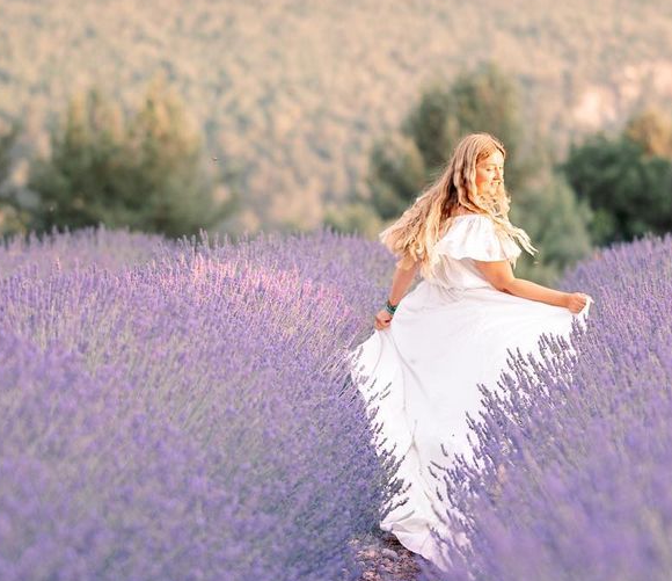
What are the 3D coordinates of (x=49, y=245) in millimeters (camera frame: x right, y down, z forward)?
(-1807, -285, 8094)

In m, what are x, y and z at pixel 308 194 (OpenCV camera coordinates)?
(-1.21, -4.27, 57.46)

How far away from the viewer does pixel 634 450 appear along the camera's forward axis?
2.54 m

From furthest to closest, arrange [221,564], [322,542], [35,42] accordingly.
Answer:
1. [35,42]
2. [322,542]
3. [221,564]

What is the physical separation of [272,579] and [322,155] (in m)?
59.7

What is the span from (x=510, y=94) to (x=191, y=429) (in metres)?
23.3

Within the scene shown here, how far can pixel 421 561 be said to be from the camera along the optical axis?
4.41m

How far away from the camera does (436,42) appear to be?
234 feet

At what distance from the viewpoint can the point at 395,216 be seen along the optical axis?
1000 inches

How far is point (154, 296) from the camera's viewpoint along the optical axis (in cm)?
409

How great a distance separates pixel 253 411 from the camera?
10.5ft

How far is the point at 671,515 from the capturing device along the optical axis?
81.9 inches

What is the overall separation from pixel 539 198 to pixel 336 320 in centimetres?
1667

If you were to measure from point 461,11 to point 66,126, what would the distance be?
51.7m

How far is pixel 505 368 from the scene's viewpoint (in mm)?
4850

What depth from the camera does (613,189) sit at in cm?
2795

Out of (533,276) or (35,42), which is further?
(35,42)

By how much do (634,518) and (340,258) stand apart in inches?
192

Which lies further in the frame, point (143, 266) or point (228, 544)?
point (143, 266)

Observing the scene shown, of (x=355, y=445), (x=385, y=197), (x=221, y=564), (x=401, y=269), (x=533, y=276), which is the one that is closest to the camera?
(x=221, y=564)

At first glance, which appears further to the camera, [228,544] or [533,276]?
[533,276]

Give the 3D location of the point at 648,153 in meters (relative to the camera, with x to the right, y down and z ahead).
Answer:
(8.13, -3.57, 34.15)

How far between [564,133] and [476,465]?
5428cm
